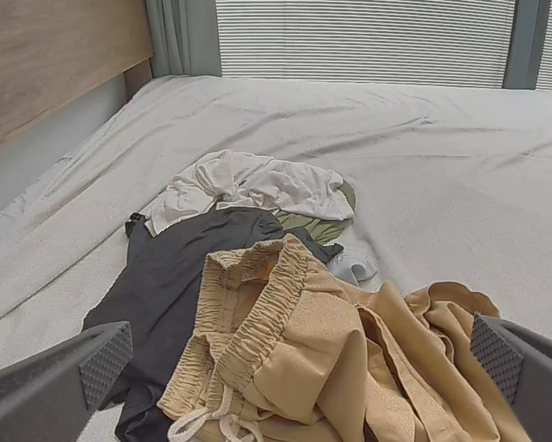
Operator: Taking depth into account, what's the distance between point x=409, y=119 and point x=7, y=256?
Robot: approx. 97 centimetres
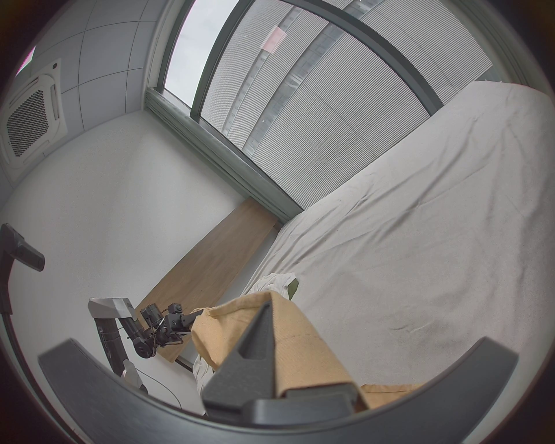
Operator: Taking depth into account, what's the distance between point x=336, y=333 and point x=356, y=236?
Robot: approx. 32 centimetres
